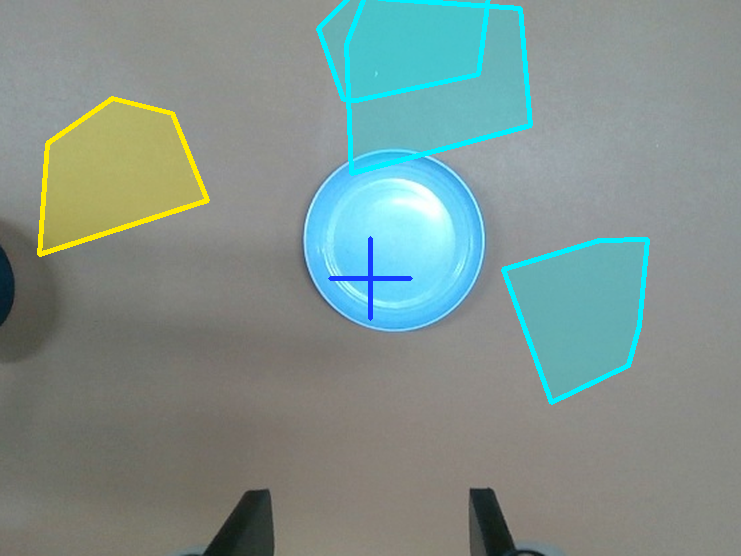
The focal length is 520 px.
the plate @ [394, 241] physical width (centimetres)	19.8
